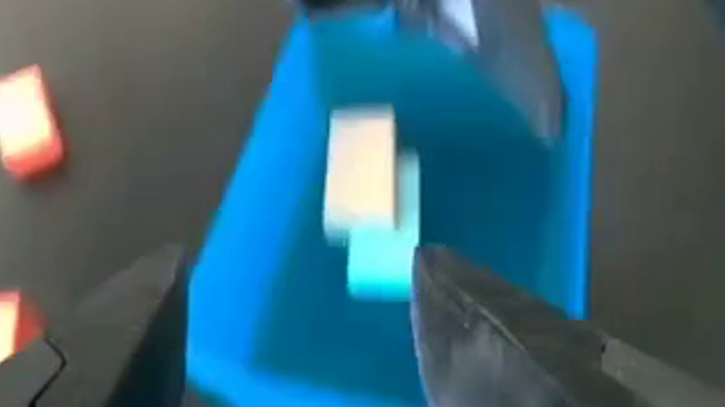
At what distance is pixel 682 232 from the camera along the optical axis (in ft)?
1.08

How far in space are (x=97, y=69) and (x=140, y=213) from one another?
12.1 centimetres

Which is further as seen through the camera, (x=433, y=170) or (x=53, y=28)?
(x=53, y=28)

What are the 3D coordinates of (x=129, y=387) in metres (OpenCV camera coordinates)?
(-0.021, 0.017, 0.066)

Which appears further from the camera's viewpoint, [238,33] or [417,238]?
[238,33]

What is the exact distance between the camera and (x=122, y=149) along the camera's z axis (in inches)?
15.14

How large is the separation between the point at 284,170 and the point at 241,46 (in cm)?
14.7

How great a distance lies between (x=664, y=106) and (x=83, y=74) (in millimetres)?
313

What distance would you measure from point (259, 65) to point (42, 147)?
128 millimetres

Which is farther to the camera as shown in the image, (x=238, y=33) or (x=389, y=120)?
(x=238, y=33)

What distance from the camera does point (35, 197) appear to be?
369mm

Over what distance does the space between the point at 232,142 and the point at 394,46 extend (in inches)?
3.94

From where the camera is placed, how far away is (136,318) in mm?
76

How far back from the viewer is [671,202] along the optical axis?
338 mm

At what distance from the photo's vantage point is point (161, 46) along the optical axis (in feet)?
1.42

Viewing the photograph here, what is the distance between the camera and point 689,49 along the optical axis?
39.2 cm

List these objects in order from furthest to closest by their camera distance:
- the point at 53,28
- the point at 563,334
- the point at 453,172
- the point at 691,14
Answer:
the point at 53,28
the point at 691,14
the point at 453,172
the point at 563,334

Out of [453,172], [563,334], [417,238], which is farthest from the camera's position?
[453,172]

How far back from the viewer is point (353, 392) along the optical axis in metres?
0.29

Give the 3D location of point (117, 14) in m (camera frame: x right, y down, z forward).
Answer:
(-0.158, -0.122, 0.456)

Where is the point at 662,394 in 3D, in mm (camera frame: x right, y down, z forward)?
(25, 16, 70)

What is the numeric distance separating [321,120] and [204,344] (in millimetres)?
128

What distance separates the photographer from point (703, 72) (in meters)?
0.38
